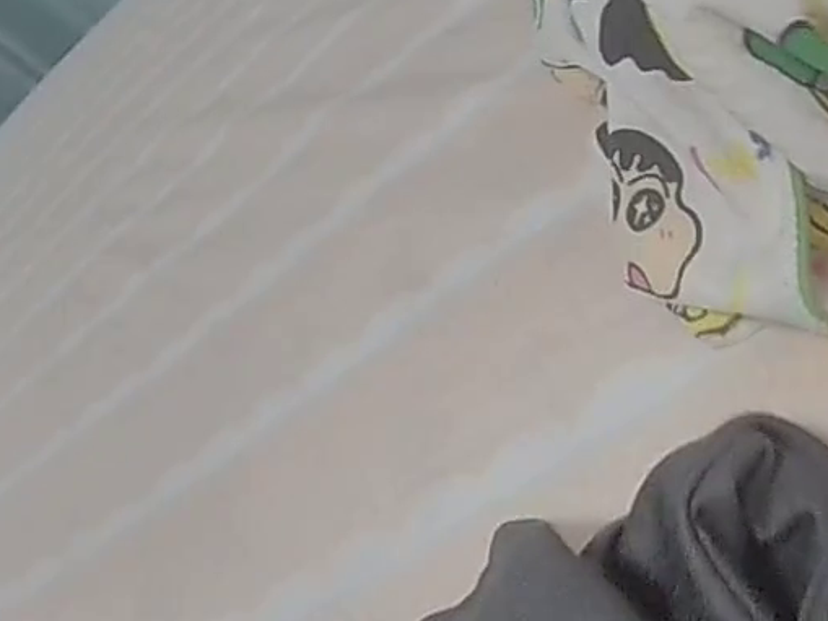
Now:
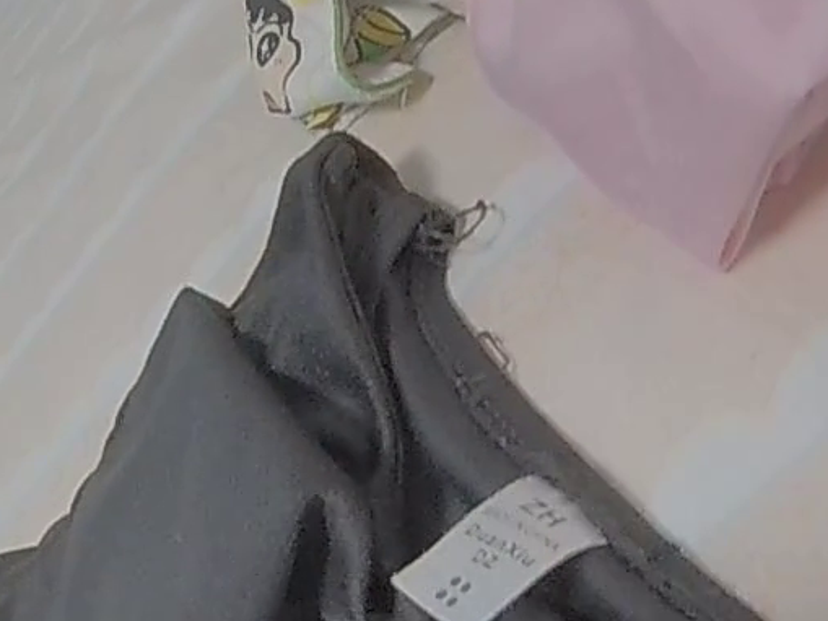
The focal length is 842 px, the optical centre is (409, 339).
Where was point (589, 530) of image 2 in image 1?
out of view
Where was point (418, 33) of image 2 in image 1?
out of view
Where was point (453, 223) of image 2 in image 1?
out of view
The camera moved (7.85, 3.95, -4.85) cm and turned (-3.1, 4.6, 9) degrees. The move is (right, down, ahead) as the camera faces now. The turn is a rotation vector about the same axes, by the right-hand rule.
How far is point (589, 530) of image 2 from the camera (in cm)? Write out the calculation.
In image 1: out of view, so can't triangulate
Depth by eye ~ 13.6 cm
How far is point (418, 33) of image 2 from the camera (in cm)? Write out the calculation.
In image 1: out of view, so can't triangulate
Depth by eye ~ 22.5 cm
